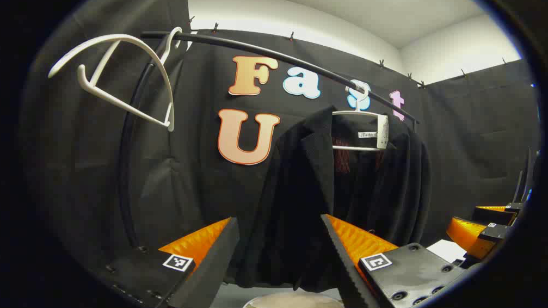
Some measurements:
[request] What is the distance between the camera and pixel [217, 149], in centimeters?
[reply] about 90.9 cm
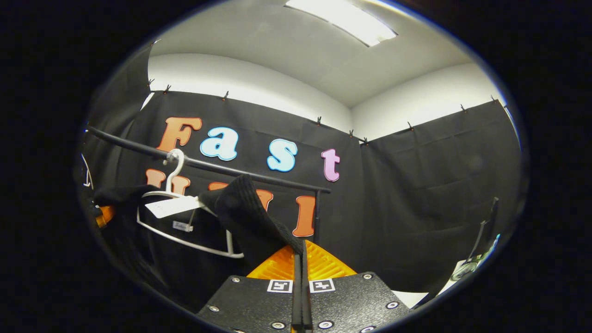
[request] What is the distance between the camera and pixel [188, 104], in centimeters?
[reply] about 77.2 cm
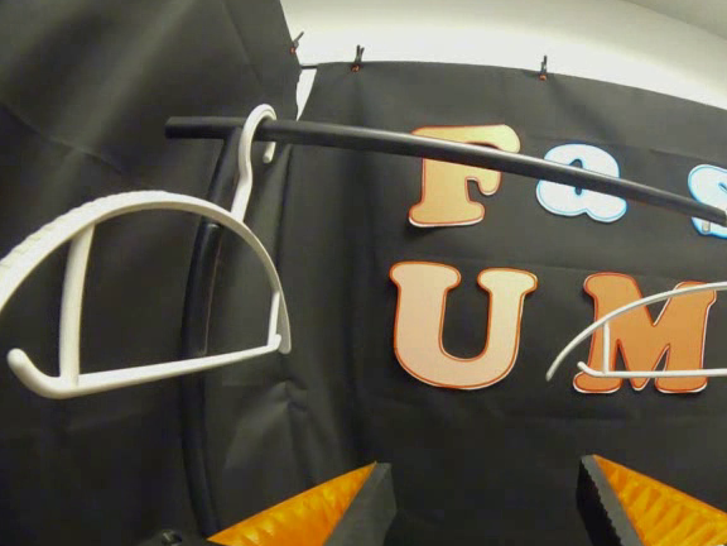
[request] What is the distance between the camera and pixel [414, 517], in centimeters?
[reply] about 86.2 cm
